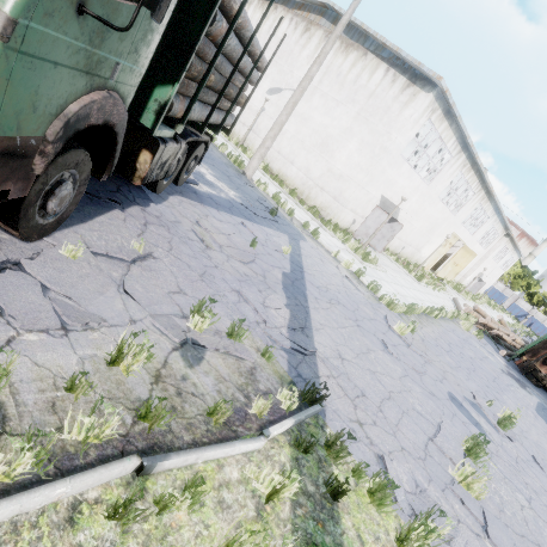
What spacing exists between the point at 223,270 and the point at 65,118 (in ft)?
13.9

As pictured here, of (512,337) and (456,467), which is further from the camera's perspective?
(512,337)

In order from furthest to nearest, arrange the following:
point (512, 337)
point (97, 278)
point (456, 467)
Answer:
point (512, 337)
point (456, 467)
point (97, 278)

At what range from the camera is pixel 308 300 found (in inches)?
357

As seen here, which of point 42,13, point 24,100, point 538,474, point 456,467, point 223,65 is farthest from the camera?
point 538,474

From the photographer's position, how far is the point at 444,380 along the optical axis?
34.9ft

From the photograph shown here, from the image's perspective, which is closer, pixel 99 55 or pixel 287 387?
pixel 99 55

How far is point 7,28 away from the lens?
96.4 inches

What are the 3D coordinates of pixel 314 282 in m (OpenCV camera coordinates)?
(1.11, 0.30, 10.63)

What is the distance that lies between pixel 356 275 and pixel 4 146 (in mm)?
12926

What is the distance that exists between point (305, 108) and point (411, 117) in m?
6.42

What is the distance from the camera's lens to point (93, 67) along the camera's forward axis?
11.6ft

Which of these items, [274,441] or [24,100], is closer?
[24,100]

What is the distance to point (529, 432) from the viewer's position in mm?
11672

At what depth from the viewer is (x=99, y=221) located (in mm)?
5812

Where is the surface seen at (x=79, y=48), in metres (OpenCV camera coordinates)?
(-1.58, -1.81, 3.20)

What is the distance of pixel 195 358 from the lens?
14.9 ft

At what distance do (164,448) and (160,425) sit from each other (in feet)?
0.71

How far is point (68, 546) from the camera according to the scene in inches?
85.5

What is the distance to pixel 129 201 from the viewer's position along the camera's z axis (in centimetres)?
731

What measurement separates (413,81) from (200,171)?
1266 centimetres

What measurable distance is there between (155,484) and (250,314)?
12.4 feet

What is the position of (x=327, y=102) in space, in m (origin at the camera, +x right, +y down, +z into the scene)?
(2.94, -9.35, 22.48)
